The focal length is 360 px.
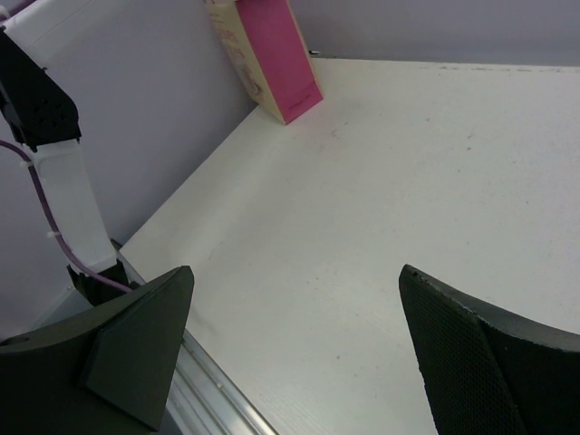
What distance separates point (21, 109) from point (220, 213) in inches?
14.61

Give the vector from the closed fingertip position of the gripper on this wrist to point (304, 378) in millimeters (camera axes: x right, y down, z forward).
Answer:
(11, 179, 302)

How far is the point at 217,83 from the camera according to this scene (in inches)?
34.78

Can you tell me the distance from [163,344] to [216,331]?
46.6cm

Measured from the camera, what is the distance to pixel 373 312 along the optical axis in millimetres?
464

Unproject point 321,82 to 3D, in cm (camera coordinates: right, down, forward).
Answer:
(5.8, -33.9, 86.0)

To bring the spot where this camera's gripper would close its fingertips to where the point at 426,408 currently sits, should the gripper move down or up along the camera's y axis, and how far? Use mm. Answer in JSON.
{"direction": "down", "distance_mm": 179}

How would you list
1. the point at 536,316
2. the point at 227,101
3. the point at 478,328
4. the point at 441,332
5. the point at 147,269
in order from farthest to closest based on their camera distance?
1. the point at 227,101
2. the point at 147,269
3. the point at 536,316
4. the point at 441,332
5. the point at 478,328

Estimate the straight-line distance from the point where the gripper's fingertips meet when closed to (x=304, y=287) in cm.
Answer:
39.3

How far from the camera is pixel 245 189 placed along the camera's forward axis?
0.737 meters

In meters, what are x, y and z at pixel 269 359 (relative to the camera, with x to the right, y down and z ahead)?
(-0.038, 0.187, 0.488)

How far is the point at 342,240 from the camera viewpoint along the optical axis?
554 mm

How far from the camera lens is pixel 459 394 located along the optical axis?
94mm

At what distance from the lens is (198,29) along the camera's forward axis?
80.7cm

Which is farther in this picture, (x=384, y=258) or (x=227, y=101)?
(x=227, y=101)

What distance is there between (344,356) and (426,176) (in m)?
0.301

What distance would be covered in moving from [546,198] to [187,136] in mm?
750

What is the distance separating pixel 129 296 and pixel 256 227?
549 millimetres

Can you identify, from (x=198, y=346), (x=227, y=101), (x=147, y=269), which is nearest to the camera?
(x=198, y=346)

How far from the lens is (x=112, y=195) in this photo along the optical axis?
80.6 centimetres

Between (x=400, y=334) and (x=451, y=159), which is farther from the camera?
(x=451, y=159)

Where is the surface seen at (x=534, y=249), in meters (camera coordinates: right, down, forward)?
(0.284, 0.032, 0.423)

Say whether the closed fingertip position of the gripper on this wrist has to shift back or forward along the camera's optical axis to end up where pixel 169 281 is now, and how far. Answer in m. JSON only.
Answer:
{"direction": "back", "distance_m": 0.027}

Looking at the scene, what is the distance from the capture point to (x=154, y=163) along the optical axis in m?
0.846

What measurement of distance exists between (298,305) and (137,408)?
1.408ft

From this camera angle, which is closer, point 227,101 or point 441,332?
point 441,332

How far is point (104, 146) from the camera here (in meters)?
0.759
